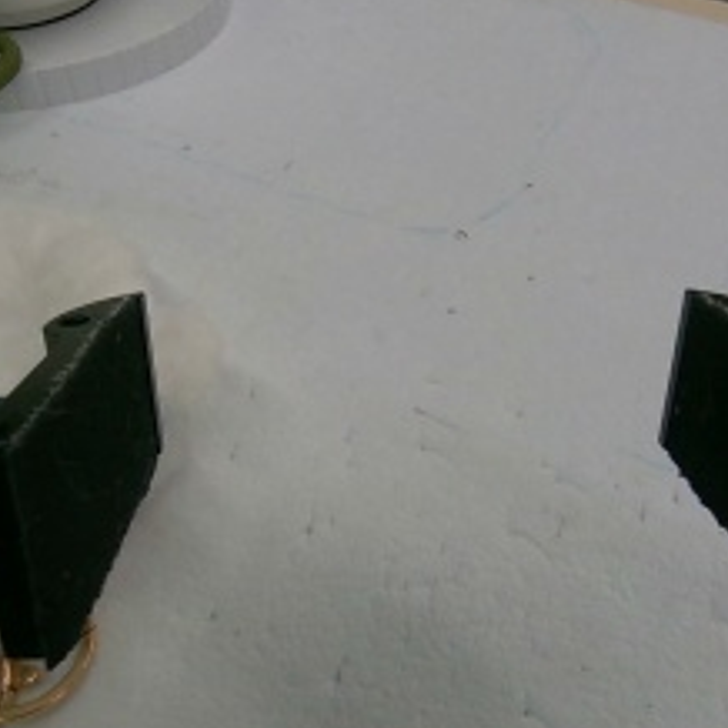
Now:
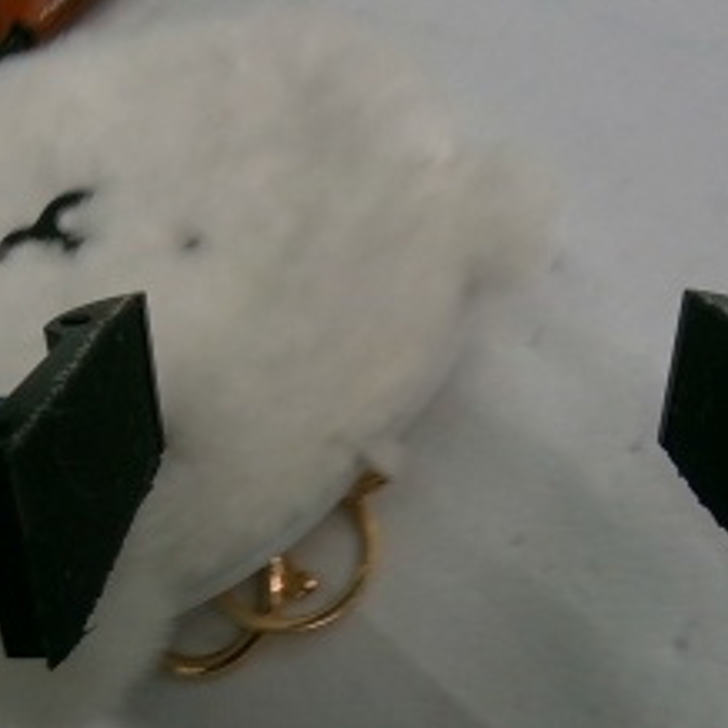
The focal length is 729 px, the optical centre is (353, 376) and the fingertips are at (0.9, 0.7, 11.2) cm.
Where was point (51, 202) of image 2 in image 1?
out of view
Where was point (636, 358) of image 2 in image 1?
[310, 459]
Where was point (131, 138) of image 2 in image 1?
out of view
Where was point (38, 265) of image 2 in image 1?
out of view
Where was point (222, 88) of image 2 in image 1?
out of view
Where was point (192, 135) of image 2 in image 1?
out of view
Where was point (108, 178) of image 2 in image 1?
out of view
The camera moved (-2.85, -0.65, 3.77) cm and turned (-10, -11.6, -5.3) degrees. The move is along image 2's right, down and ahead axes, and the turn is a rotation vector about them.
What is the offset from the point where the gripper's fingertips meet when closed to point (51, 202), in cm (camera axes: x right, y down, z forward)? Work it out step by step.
Match in image 1: out of view, so can't triangulate
Depth ≈ 15.7 cm
Right of the camera = (x - centre x) * depth / focal length = (51 - 353) * 15.7 / 729 = -6.5 cm
Down from the camera = (y - centre y) * depth / focal length = (202 - 376) * 15.7 / 729 = -3.7 cm
From the fingertips = (right, down, depth) - fingertips = (-6.5, -3.7, 15.7) - (0.9, 0.7, 11.2) = (-7.4, -4.4, 4.5) cm
Between the fingers? no
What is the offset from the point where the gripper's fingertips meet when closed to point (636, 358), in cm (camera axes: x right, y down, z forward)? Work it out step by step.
Match in image 1: (310, 459)
Lens distortion: small
Without the rotation = (310, 459) rotated by (10, 11.6, 5.3) degrees = (457, 334)
Shift in x = 457 - 636 = -179 px
Pixels from centre = 457 - 353 = 104 px
Depth = (focal length * move right - pixels from centre * move ahead) / shift = (729 * (-2.85) - 104 * 3.77) / (-179) = (-2077.65 - 392.08) / (-179) = -2469.73 / (-179) = 13.8 cm
Right of the camera = (x - centre x) * depth / focal length = (636 - 353) * 13.8 / 729 = 5.4 cm
Down from the camera = (y - centre y) * depth / focal length = (358 - 376) * 13.8 / 729 = -0.3 cm
From the fingertips = (right, down, depth) - fingertips = (5.4, -0.3, 13.8) - (0.9, 0.7, 11.2) = (4.5, -1.0, 2.6) cm
Between the fingers? no
